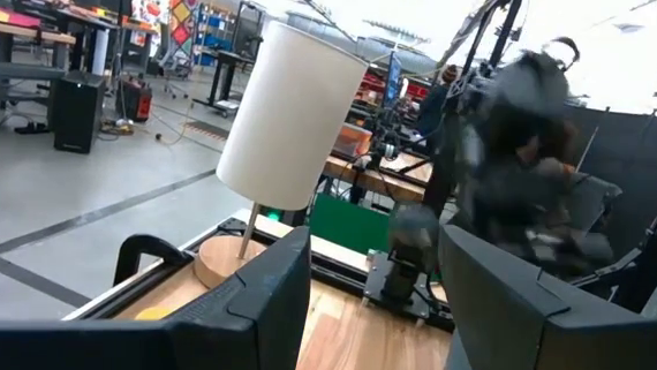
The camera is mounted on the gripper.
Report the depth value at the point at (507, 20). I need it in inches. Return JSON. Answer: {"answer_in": 61.9}
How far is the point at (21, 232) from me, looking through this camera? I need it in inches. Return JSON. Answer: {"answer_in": 78.4}
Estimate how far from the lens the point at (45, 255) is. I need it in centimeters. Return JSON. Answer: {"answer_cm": 188.3}
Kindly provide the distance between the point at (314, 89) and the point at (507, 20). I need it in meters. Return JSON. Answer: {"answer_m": 1.455}
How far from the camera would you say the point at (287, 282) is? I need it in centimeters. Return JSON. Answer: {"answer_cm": 7.7}
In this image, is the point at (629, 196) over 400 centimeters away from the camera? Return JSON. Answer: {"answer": false}
